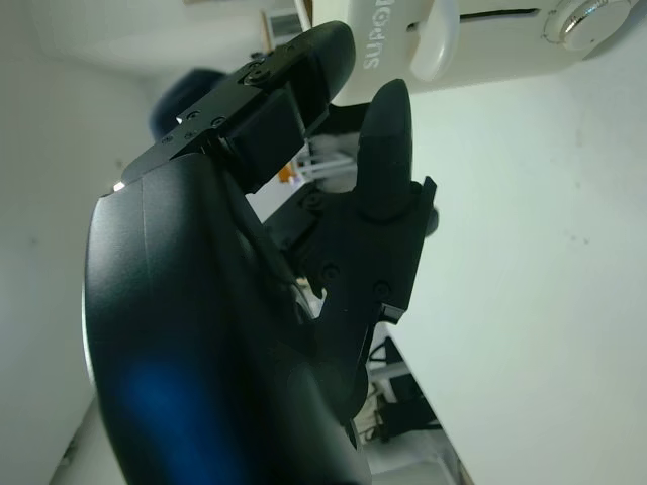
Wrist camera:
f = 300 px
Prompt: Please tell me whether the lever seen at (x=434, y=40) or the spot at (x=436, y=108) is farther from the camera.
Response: the spot at (x=436, y=108)

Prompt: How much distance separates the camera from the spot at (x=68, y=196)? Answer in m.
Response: 3.308 m

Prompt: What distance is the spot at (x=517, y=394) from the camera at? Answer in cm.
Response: 32.4 cm

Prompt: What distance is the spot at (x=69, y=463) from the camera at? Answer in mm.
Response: 2849 mm

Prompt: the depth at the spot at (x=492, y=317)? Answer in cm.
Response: 33.7 cm

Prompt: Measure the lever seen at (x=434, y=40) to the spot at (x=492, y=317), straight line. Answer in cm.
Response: 31.1 cm

